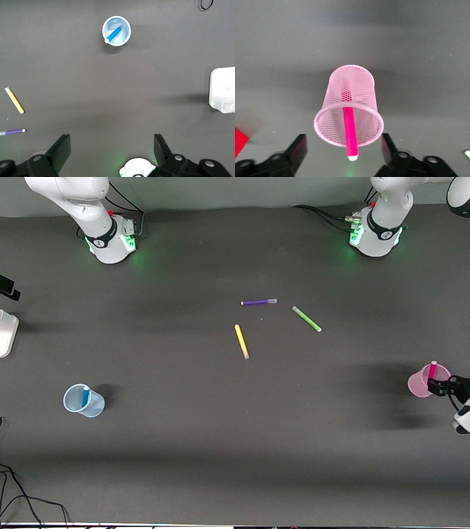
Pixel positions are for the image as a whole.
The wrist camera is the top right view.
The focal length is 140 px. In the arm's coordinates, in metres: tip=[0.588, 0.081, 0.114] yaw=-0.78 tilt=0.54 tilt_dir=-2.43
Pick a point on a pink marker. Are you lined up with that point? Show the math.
Pink marker: at (350, 132)
Where the gripper would land: (347, 119)
Offset right in the picture ≈ 0.004 m
Offset up in the picture ≈ -0.013 m
Picture right, in the arm's axes = (cos(yaw), sin(yaw)) = (cos(-0.78), sin(-0.78)) = (0.711, -0.703)
Picture up, in the arm's axes = (-sin(yaw), cos(yaw)) = (0.703, 0.711)
Move = offset right × picture right + offset up × picture up = 0.004 × (0.711, -0.703) + (-0.013) × (0.703, 0.711) = (-0.006, -0.012) m
Target = tip + move = (0.588, 0.081) + (-0.006, -0.012) = (0.582, 0.069) m
Distance to move = √((-0.006)² + (-0.012)²) = 0.013 m
Lined up (within 0.02 m)? 0.013 < 0.02, so yes
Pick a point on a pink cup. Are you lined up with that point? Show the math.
Pink cup: at (356, 84)
Where the gripper would land: (347, 119)
Offset right in the picture ≈ 0.012 m
Offset up in the picture ≈ 0.039 m
Picture right, in the arm's axes = (cos(yaw), sin(yaw)) = (cos(-0.78), sin(-0.78)) = (0.711, -0.703)
Picture up, in the arm's axes = (-sin(yaw), cos(yaw)) = (0.703, 0.711)
Move = offset right × picture right + offset up × picture up = 0.012 × (0.711, -0.703) + 0.039 × (0.703, 0.711) = (0.036, 0.019) m
Target = tip + move = (0.588, 0.081) + (0.036, 0.019) = (0.624, 0.100) m
Distance to move = √(0.036² + 0.019²) = 0.041 m
Lined up (within 0.02 m)? 0.041 ≥ 0.02, so no
